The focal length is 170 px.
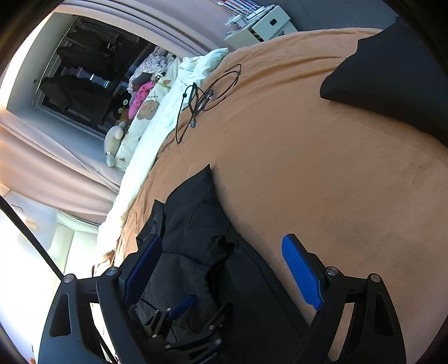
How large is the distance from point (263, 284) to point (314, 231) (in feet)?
0.28

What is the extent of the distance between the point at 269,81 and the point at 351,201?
0.35m

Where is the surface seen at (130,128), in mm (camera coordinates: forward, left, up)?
(1263, 761, 532)

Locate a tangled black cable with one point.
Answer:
(201, 97)

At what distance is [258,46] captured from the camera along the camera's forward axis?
0.48 meters

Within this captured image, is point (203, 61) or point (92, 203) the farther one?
point (92, 203)

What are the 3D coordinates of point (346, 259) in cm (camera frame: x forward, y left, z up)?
(13.4, -13.2, -7.0)

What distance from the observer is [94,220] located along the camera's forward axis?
1.44 metres

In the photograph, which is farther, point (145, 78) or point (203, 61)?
point (145, 78)

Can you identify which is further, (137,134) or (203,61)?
(137,134)

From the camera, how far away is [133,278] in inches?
2.70

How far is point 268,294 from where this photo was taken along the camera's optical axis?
16.5cm

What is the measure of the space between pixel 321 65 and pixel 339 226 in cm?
32.4

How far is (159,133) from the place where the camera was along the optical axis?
83.5cm

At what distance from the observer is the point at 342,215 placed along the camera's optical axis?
0.513 ft

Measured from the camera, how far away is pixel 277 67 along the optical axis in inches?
13.58

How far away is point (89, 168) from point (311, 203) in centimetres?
158.5

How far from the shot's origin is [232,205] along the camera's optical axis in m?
0.30
